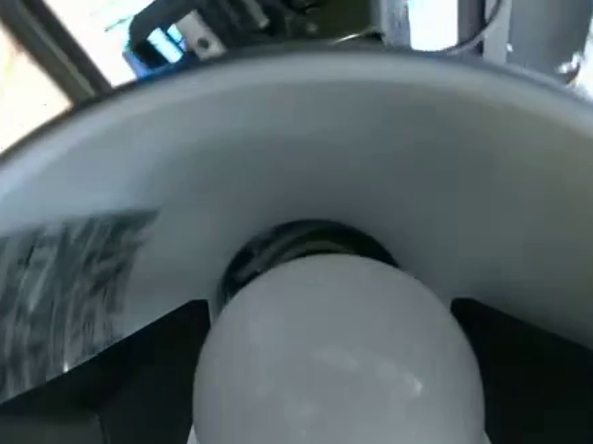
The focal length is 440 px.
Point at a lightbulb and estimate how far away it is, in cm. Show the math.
Pixel: (336, 352)
Endpoints: (198, 369), (477, 369)
Apparent size = 477 − 198 = 279 px
Physical size ≈ 5.2 cm
Depth = focal length × physical size ÷ apparent size = 440 × 5.2 ÷ 279 = 8.2 cm
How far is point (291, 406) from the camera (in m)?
0.075
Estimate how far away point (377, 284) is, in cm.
8.4
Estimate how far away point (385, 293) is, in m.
0.083
